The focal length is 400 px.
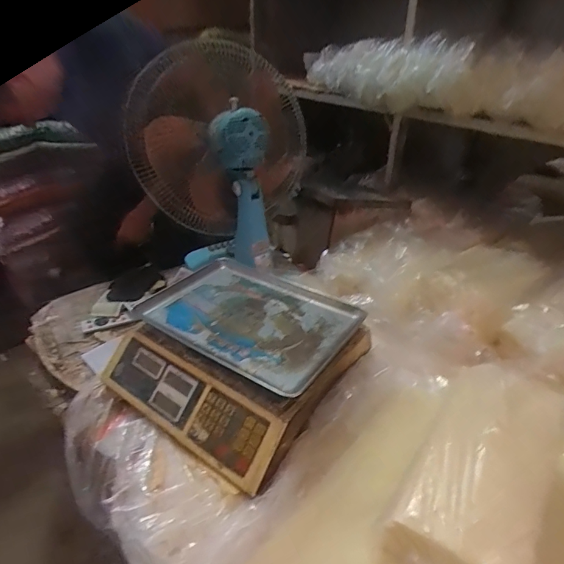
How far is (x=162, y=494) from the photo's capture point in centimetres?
50.1

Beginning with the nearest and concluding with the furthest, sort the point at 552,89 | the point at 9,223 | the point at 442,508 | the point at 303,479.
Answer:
the point at 442,508, the point at 303,479, the point at 552,89, the point at 9,223

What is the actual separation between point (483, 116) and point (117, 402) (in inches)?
36.46

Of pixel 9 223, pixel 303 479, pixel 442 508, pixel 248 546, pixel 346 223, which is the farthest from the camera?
pixel 9 223

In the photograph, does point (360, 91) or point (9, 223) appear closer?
point (360, 91)

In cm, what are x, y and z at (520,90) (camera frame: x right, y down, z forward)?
(44.3, -35.6, 73.6)

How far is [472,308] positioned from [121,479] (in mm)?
606

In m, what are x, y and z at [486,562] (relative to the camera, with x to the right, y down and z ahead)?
(0.181, 0.247, 0.349)

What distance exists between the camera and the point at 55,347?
79.8cm

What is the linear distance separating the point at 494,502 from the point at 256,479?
0.27 m

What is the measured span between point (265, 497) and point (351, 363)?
9.55 inches

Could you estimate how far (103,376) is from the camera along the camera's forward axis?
0.66m

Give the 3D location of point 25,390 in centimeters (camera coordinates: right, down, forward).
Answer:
(-88.0, 37.1, 135.9)

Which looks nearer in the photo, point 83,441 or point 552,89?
point 83,441

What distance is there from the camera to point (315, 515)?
48.6cm

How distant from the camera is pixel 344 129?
56.65 inches

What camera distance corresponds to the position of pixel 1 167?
1.29 m

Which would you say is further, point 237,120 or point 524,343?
point 237,120

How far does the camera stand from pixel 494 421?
427 mm

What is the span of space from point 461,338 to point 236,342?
404 millimetres

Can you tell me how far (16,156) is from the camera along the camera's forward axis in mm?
1224

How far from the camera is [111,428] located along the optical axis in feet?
1.99

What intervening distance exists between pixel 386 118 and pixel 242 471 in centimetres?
91.3
